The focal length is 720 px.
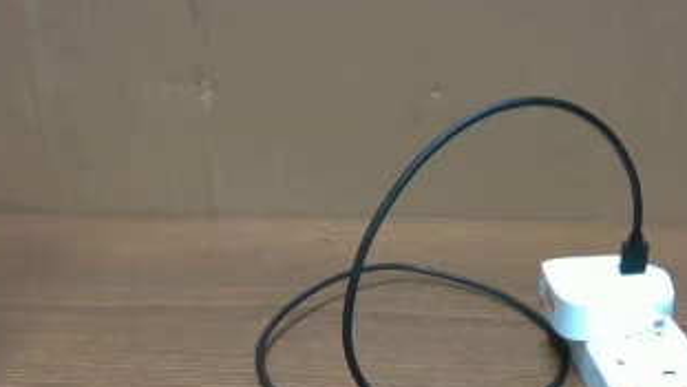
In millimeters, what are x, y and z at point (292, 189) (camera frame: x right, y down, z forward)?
(-45, -3, 643)

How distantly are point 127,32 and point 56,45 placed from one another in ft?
0.21

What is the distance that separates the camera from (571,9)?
56.6 centimetres

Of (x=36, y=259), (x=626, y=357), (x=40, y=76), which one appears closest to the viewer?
(x=626, y=357)

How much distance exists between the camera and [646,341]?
40.1 cm

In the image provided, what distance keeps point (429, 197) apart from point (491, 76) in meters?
0.12

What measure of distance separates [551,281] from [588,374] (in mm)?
60

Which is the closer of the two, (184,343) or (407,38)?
(184,343)

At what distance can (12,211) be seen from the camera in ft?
2.22

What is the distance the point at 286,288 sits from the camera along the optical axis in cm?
52.5

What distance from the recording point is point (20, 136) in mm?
648

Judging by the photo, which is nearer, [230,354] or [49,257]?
[230,354]

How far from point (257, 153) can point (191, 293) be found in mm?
157

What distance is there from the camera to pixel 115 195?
662mm

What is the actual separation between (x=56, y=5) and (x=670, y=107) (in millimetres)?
509

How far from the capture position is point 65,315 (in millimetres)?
499

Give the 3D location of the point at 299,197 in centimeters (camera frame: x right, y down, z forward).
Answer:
(-3.9, 0.5, 64.6)

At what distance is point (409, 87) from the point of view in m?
0.60

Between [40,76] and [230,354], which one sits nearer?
[230,354]

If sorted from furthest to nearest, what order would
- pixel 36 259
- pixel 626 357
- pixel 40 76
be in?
pixel 40 76 → pixel 36 259 → pixel 626 357

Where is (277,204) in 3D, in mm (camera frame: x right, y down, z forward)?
(-59, 11, 650)

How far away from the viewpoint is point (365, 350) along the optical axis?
1.471ft

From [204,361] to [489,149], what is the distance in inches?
12.10
